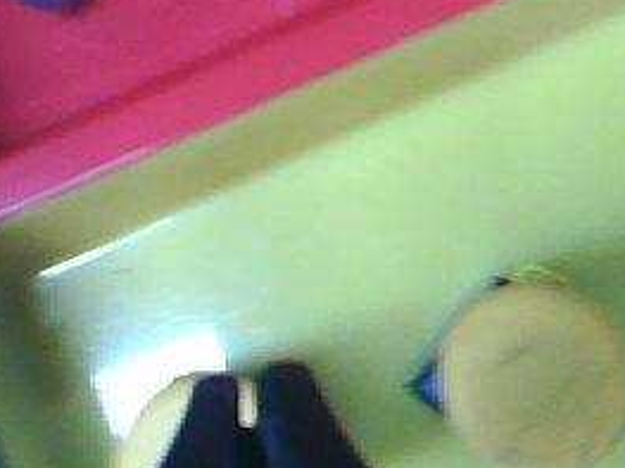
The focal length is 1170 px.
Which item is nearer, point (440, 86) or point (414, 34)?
point (414, 34)

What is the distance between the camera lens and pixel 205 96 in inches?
11.29

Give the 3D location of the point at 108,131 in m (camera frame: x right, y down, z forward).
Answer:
(-0.051, -0.025, 0.287)

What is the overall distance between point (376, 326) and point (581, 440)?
85 mm

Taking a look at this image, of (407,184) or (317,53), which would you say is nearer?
(317,53)

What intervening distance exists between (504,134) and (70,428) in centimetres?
14.0

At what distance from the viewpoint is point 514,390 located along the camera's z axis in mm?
238

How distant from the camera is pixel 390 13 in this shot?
28.7 cm

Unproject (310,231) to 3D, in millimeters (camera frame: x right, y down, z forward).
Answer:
(-1, -1, 316)

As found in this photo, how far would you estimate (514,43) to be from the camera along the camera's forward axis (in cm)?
30.9

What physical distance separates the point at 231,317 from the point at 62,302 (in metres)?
0.046

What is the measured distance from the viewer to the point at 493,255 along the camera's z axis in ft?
1.029

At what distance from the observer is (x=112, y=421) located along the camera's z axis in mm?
313

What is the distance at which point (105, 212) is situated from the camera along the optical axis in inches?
11.92

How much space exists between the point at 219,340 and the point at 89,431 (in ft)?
0.137

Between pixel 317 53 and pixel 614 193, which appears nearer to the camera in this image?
pixel 317 53

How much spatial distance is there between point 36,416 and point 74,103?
8.5cm

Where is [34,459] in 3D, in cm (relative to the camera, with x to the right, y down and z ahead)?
(-7.3, 5.9, 30.7)

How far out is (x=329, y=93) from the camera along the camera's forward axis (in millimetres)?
294

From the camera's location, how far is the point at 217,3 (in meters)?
0.319

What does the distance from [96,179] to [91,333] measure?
1.93 inches
